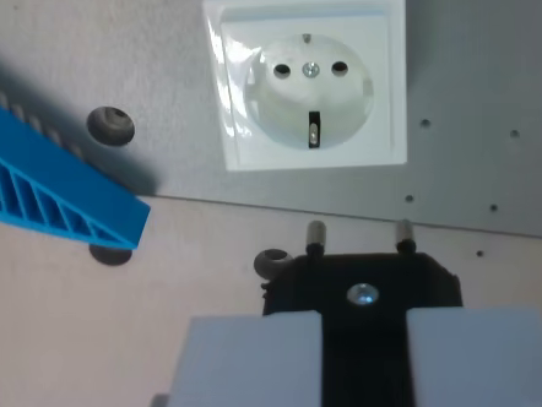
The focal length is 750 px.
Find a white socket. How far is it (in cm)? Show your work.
Position in the image: (307, 23)
Opposite edges: (214, 62), (405, 53)
Size in pixels = √((405 - 214)² + (62 - 53)²) = 191 px
Real size ≈ 5.8 cm
Distance = focal length × real size / size in pixels = 750 × 5.8 / 191 = 22.8 cm
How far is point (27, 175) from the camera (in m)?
0.266
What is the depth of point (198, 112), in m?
0.292
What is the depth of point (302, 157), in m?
0.242
